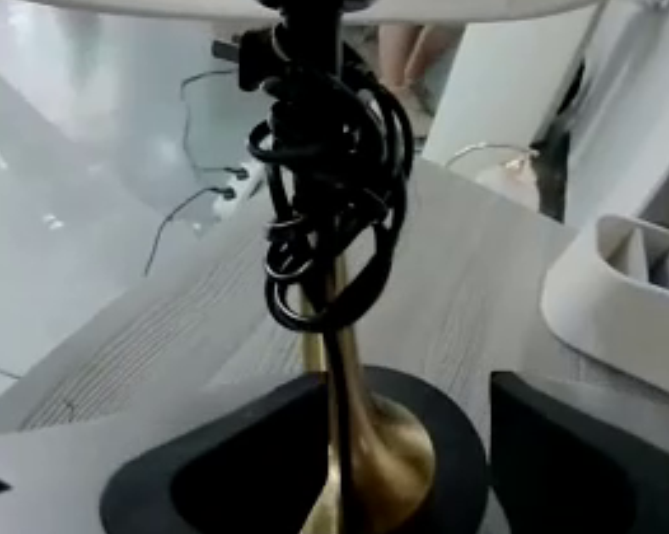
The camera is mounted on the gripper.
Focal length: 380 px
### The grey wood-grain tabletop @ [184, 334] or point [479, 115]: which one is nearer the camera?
The grey wood-grain tabletop @ [184, 334]

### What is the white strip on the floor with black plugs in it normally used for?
Powering several electrical devices.

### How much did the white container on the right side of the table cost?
Can't tell from the photo.

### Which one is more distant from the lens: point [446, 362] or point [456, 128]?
Point [456, 128]

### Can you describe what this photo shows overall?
A gold-coloured stand with a round black base and a bundle of black cable coiled around its upper part stands on a pale wood-grain table. Dark gripper fingers reach in from the bottom, and a white container sits at the right. Beyond the table are a shiny pale floor, a white power strip with cords, and part of someone's bare legs.

